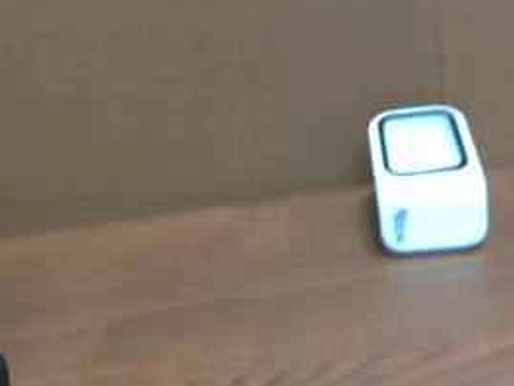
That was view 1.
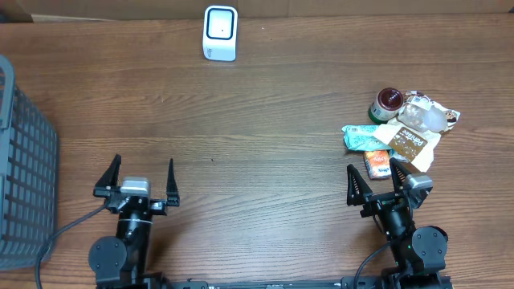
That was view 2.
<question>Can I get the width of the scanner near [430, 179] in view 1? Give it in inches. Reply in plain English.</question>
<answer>About 3.6 inches, judging by the image.</answer>
